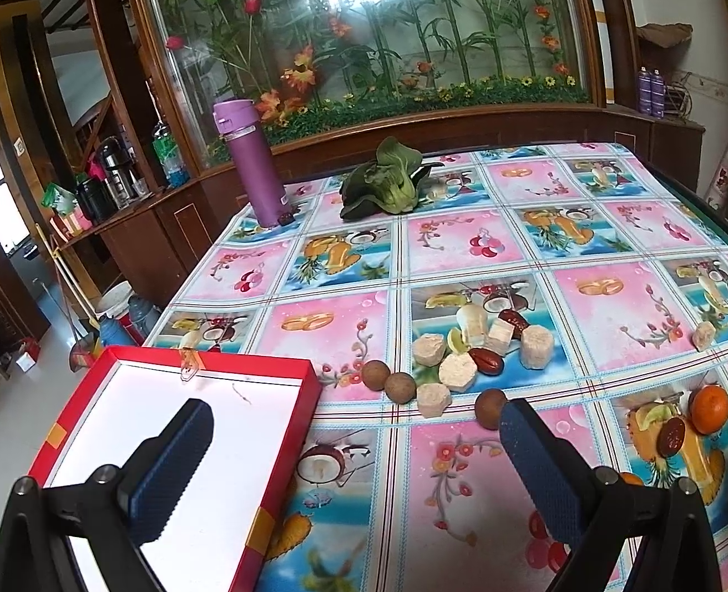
| range offset the surface at (90, 159) behind the surface at (199, 317) | 96 cm |
| shallower of the surface at (335, 467) and the surface at (441, 550) | The surface at (441, 550) |
| the surface at (78, 244) / the surface at (90, 159) distance | 50 cm |
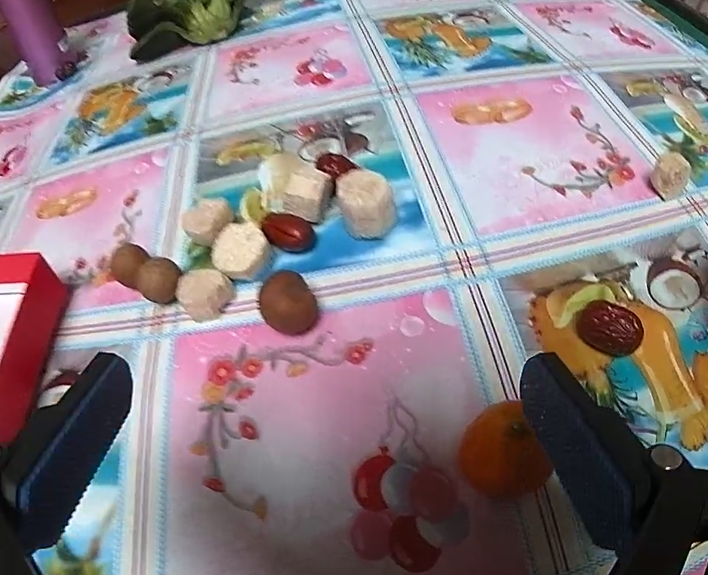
| range offset the surface at (555, 66) behind the surface at (518, 448) | 16 cm |
| shallower of the surface at (370, 559) and the surface at (381, 341) | The surface at (370, 559) |
| the surface at (664, 524) / the surface at (555, 66) distance | 33 cm |
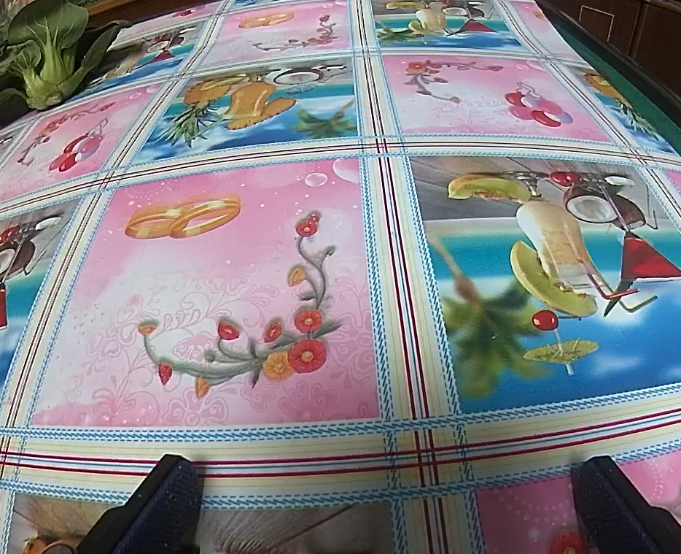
| range offset the surface at (79, 175) behind the surface at (496, 506) | 13 cm |
| shallower of the surface at (263, 82) and the surface at (8, 249) | The surface at (8, 249) |
| the surface at (545, 60) / the surface at (8, 249) distance | 39 cm |
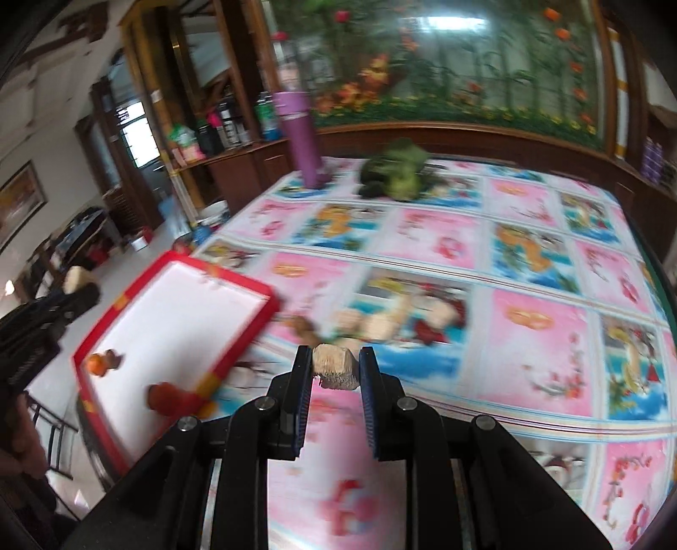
| range offset the surface at (278, 169) behind the surface at (516, 216) | 109 cm |
| shallower of the surface at (198, 351) and the surface at (480, 400) | The surface at (480, 400) |
| the surface at (489, 176) / the surface at (278, 169) distance | 129 cm |
